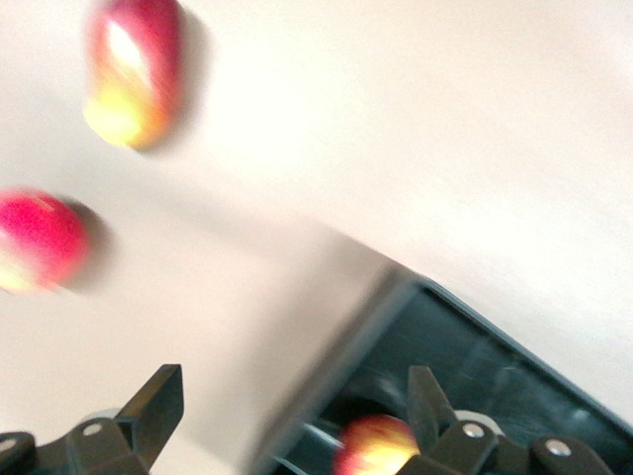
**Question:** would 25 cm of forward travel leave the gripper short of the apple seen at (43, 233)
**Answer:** nope

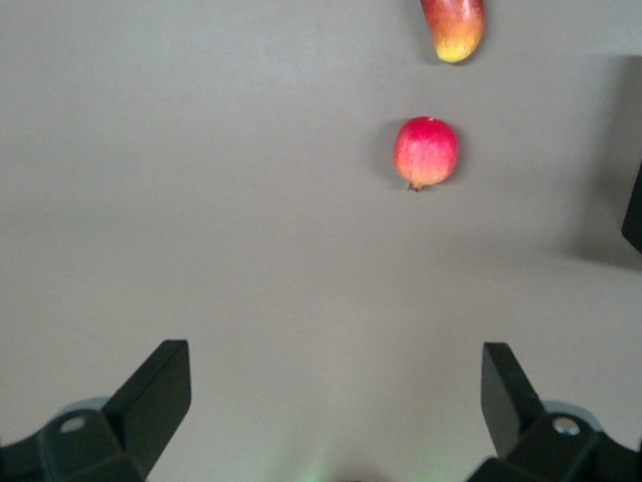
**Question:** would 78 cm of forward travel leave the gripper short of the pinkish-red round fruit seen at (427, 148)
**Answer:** nope

